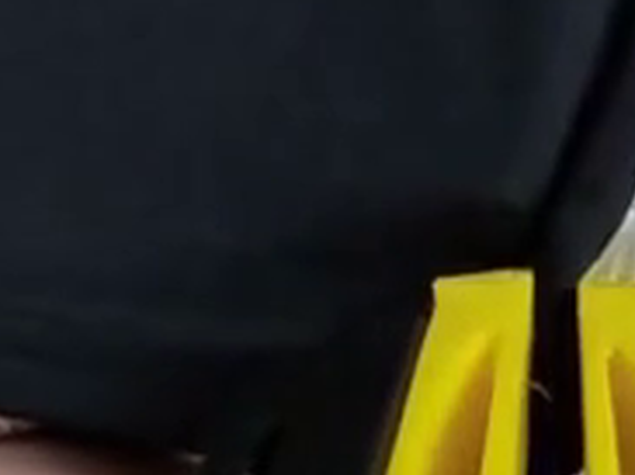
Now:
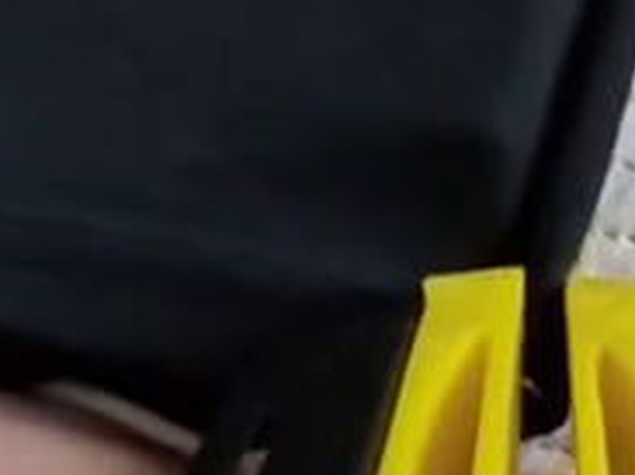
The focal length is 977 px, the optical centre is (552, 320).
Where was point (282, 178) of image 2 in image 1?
[316, 259]
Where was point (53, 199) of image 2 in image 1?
[110, 295]
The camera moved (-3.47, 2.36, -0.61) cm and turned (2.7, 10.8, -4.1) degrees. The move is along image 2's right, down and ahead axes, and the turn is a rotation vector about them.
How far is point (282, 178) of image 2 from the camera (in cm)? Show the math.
Same point in image 1: (316, 259)
Lens distortion: too large to triangulate
Estimated depth ≈ 22.1 cm
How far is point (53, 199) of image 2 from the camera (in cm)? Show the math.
Same point in image 1: (110, 295)
Lens distortion: too large to triangulate
Estimated depth ≈ 21.6 cm
